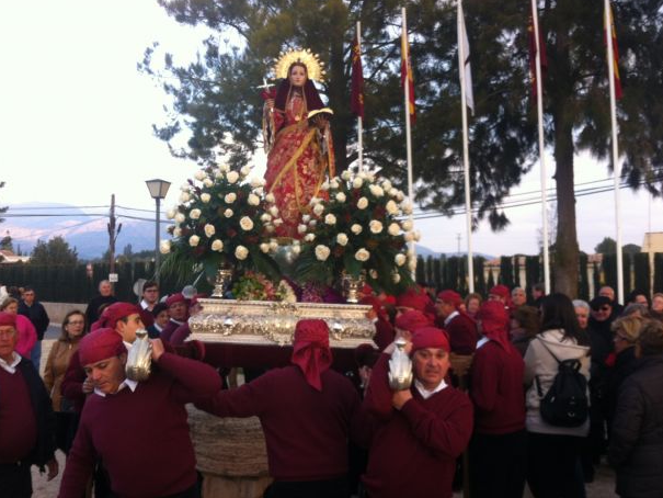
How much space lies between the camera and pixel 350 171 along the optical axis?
6625 mm

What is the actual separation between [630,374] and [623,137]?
38.8 ft

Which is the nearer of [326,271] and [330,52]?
[326,271]

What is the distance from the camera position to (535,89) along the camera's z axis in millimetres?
12989

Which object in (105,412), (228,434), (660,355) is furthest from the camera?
(228,434)

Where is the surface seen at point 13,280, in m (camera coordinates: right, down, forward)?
(-17.92, 1.76, 39.86)

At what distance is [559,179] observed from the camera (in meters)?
15.8

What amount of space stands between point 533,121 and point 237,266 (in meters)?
11.2

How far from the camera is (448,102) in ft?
54.8

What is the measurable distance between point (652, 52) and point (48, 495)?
1425 cm

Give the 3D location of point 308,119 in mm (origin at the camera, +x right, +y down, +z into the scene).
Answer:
(-253, -1428, 7795)

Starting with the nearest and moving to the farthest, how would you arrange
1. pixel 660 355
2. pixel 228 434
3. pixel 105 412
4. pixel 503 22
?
pixel 105 412, pixel 660 355, pixel 228 434, pixel 503 22

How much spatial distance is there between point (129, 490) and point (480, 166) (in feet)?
50.9

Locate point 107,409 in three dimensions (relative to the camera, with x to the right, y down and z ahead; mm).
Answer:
(-1092, 784, 3453)

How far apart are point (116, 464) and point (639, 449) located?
9.56ft

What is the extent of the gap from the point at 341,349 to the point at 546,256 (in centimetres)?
669

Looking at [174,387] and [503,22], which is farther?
[503,22]

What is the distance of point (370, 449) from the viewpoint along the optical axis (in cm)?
356

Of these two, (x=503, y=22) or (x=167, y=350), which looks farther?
(x=503, y=22)

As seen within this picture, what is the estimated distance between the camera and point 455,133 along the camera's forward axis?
16.7 meters

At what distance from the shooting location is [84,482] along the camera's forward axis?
139 inches

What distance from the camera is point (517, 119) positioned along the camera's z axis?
1684 centimetres

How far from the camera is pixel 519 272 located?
20159 millimetres
